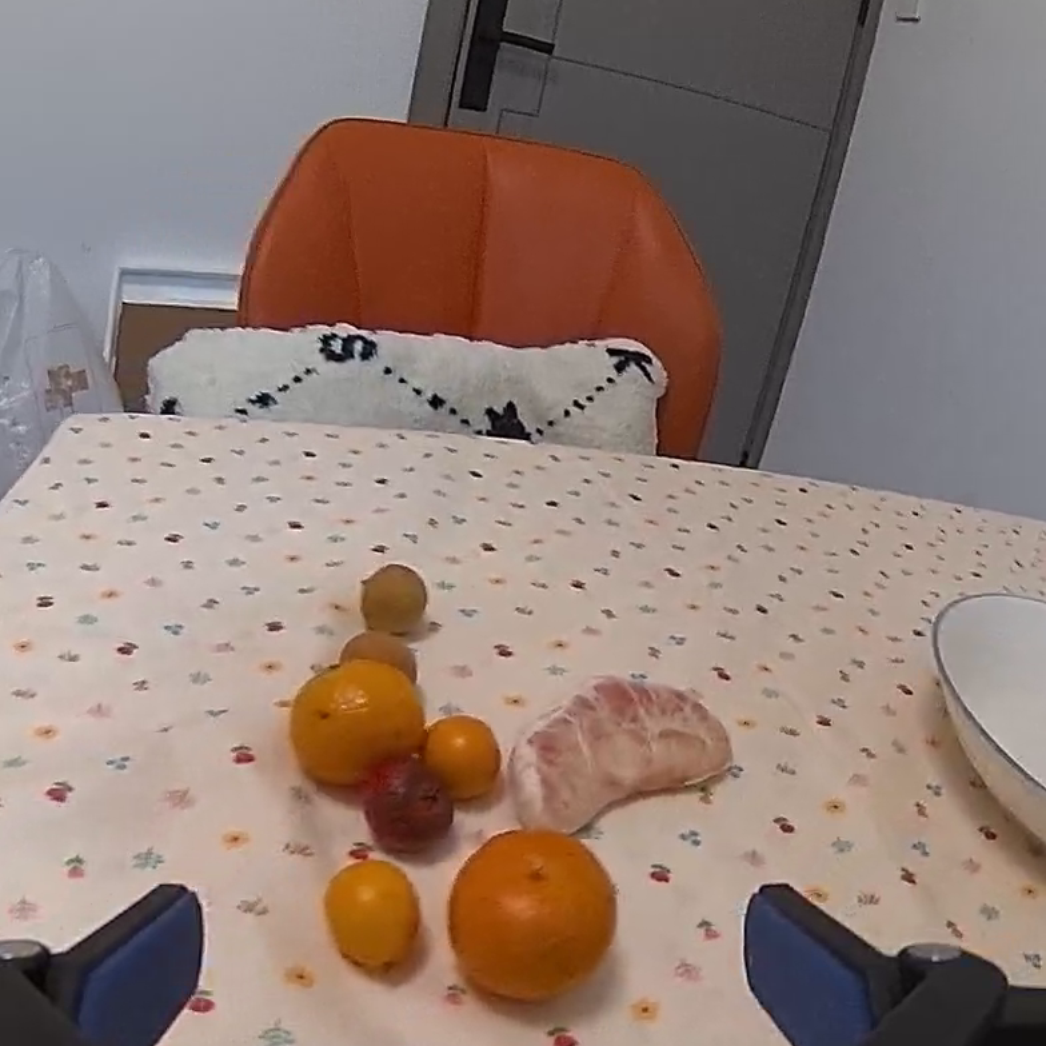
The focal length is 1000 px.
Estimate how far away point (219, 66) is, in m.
1.53
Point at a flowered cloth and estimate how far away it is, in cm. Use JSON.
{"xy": [72, 731], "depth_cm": 29.4}
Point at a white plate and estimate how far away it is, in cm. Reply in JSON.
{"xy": [1042, 690], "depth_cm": 41.5}
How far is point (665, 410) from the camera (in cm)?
96.4
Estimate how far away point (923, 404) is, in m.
1.59
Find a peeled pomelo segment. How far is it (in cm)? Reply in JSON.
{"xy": [621, 738], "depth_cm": 32.0}
